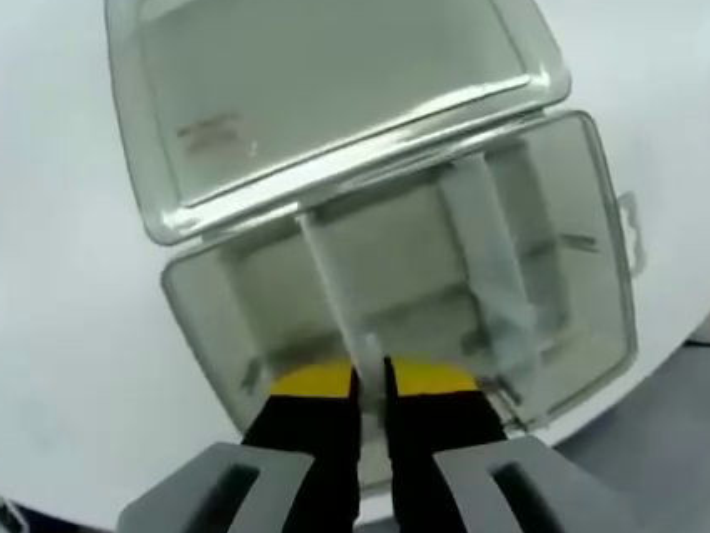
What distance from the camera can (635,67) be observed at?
140 mm

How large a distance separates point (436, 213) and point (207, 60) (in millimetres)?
114

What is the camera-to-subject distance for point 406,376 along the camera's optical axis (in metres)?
0.095

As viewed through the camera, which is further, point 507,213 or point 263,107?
point 507,213

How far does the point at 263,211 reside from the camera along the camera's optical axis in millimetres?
110

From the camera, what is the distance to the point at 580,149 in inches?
4.40

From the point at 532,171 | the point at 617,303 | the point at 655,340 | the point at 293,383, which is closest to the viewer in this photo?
the point at 293,383

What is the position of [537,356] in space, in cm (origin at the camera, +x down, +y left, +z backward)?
(3.4, -6.2, -10.9)

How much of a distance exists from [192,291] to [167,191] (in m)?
0.036

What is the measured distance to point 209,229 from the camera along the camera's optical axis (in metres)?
0.110

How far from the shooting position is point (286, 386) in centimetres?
9.5

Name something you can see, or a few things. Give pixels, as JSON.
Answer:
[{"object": "clear rectangular plastic box", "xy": [577, 268]}, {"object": "thin clear plastic divider", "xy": [331, 293]}, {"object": "white round worktop", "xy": [0, 234]}]

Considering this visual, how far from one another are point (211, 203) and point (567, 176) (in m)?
0.142

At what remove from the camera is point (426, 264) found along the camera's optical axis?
0.156 meters

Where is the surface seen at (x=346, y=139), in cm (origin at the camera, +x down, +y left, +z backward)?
(-4.3, 0.3, -11.6)

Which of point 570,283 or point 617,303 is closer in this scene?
point 617,303

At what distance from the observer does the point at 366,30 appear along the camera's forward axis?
0.368ft

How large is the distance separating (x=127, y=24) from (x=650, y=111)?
282mm
